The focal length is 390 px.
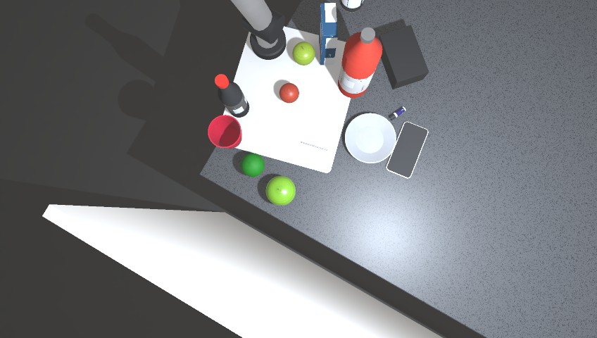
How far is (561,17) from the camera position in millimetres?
1144

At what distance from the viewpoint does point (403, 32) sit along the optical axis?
1.09 m

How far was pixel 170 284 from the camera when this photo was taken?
22.25 inches

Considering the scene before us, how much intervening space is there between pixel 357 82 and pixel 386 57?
6.27 inches

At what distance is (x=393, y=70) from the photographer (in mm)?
1077

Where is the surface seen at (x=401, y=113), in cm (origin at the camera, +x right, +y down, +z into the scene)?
(29.4, -15.9, 111.5)

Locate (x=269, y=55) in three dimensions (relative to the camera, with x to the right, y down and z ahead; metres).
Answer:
(-0.082, -0.325, 1.126)

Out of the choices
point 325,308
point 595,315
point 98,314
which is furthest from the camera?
point 98,314

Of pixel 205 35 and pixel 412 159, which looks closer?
pixel 412 159

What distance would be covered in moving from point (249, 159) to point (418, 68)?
20.69 inches

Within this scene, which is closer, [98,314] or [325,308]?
[325,308]

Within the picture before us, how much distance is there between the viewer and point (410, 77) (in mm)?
1073

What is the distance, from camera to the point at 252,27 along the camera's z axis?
101.3cm

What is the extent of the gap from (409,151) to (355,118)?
6.94 inches

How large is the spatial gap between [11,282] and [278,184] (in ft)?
4.97

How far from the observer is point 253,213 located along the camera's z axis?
5.800 ft

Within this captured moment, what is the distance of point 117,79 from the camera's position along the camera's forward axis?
1866 mm
